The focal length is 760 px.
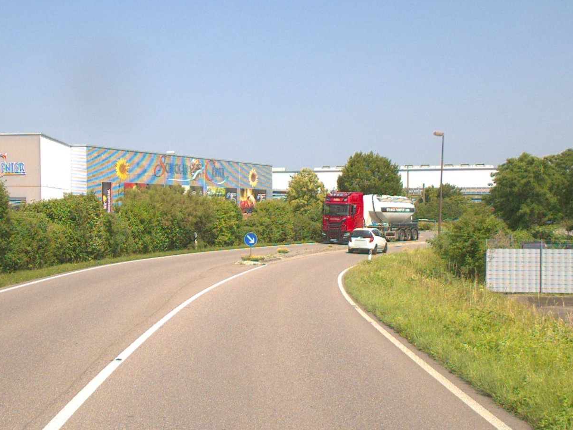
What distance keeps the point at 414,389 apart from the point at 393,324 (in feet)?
18.0

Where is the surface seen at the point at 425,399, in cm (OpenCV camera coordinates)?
(131, 166, 731)

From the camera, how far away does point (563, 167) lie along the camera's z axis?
226 ft

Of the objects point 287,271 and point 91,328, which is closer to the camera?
point 91,328

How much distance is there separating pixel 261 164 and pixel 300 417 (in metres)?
72.4

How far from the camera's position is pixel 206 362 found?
903 cm

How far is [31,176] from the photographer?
47.0 m

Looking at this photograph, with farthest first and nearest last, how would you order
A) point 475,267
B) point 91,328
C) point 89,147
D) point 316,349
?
point 89,147
point 475,267
point 91,328
point 316,349

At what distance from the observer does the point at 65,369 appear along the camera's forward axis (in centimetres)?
821

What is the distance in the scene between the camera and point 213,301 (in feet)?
55.6

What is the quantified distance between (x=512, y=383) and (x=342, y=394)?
163cm

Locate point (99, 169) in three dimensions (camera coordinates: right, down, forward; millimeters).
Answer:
(-14040, -3279, 56466)

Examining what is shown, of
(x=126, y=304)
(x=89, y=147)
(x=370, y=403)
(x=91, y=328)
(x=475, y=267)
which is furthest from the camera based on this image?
(x=89, y=147)

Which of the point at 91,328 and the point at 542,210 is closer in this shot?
the point at 91,328

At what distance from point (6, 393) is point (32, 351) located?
7.79 ft

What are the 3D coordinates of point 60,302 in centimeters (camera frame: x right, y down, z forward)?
(-463, 171, 1536)

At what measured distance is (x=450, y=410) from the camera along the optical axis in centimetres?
701

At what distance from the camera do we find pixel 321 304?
17.4 meters

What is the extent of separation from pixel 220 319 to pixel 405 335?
3374 mm

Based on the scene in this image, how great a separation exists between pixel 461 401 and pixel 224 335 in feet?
15.8

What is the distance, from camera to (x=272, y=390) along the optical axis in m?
7.48

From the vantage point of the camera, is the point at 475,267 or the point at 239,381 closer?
the point at 239,381

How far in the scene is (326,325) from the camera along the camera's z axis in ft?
43.6
